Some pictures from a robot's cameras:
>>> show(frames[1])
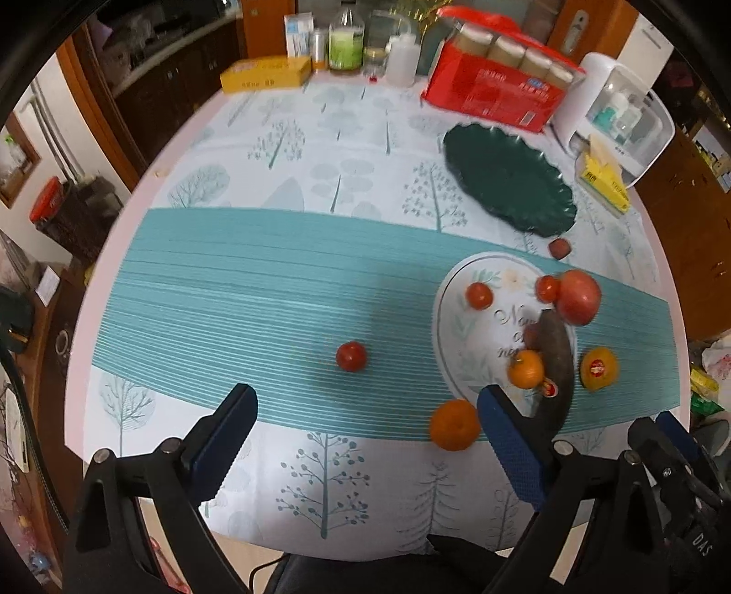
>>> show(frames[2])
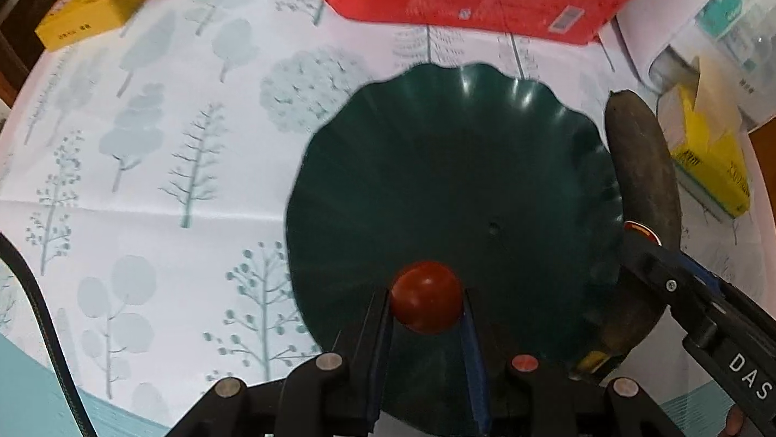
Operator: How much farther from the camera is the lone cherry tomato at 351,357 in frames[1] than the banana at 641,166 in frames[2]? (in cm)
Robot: 10.5 centimetres.
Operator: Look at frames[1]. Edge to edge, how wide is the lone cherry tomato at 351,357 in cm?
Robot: 2.6 centimetres.
